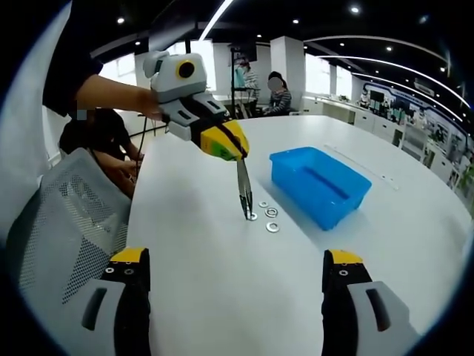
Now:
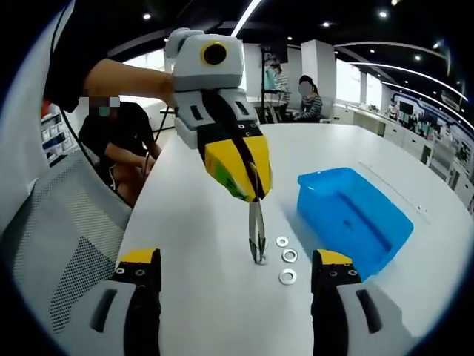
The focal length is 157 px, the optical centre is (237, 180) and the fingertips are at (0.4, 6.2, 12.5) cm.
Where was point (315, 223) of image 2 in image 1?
[288, 190]
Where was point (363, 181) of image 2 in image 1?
[325, 156]
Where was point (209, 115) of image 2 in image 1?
[193, 114]
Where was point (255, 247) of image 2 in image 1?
[245, 201]
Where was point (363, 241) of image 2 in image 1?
[330, 201]
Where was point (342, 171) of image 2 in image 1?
[307, 150]
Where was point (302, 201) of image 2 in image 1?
[275, 174]
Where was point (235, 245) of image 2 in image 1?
[224, 212]
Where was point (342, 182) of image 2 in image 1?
[308, 159]
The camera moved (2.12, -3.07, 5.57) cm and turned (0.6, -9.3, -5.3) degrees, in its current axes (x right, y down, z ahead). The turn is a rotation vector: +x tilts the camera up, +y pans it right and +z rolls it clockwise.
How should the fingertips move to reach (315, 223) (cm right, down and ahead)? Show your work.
In image 1: (288, 190)
Lens distortion: too large to triangulate
Estimated depth ≈ 18.6 cm
Right of the camera ≈ 10.3 cm
Down from the camera ≈ 5.7 cm
From the fingertips = (right, down, depth) − fingertips = (10.3, 5.7, 18.6) − (0.4, 6.2, 12.5) = (9.9, -0.5, 6.1) cm
Would closing now pinch that exact spot? no
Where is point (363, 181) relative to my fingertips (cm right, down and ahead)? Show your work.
In image 1: (325, 156)
Lens distortion: too large to triangulate
Estimated depth ≈ 19.7 cm
Right of the camera ≈ 20.6 cm
Down from the camera ≈ 0.1 cm
From the fingertips = (right, down, depth) − fingertips = (20.6, 0.1, 19.7) − (0.4, 6.2, 12.5) = (20.2, -6.1, 7.2) cm
Would closing now pinch that exact spot? no
